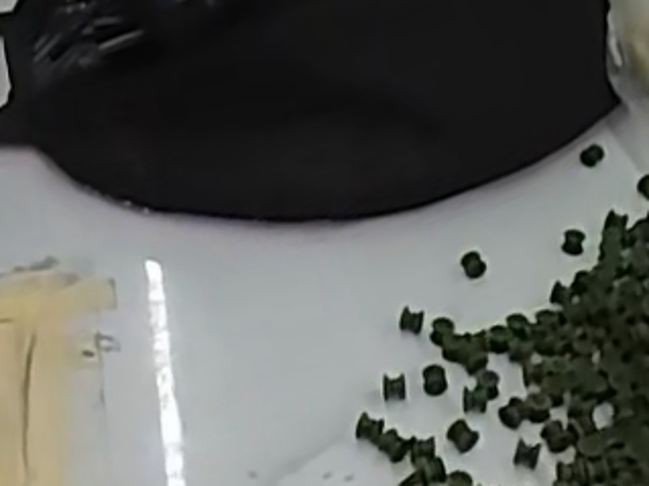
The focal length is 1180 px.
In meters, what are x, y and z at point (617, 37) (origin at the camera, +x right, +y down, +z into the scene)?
(0.111, -0.078, 0.453)

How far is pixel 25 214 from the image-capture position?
1.418 ft

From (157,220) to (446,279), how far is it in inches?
4.17

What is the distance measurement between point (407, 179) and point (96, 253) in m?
0.116

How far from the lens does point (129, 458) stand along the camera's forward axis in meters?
0.329

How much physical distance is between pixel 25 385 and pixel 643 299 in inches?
7.67

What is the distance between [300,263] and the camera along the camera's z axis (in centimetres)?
40.6

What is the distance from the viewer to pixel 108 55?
0.430 m

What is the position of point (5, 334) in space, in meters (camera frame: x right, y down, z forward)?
(-0.104, 0.030, 0.377)

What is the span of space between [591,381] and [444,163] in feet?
0.371

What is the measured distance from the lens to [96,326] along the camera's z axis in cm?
38.1

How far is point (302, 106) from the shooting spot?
1.429 ft

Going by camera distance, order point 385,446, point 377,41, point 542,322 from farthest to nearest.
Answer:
point 377,41 → point 542,322 → point 385,446

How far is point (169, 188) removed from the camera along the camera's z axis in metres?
0.450

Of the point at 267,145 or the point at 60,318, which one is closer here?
the point at 60,318

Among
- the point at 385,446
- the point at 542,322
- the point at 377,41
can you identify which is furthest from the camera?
the point at 377,41

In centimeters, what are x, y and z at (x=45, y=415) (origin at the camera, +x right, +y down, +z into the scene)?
(-8.3, 5.1, 34.6)

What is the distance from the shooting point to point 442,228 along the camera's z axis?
41.9 cm

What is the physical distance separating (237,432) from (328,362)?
39 mm

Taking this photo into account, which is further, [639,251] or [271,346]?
[639,251]

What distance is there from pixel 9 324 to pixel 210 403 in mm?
79

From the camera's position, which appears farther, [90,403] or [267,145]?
[267,145]

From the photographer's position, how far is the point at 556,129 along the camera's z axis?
46.0cm
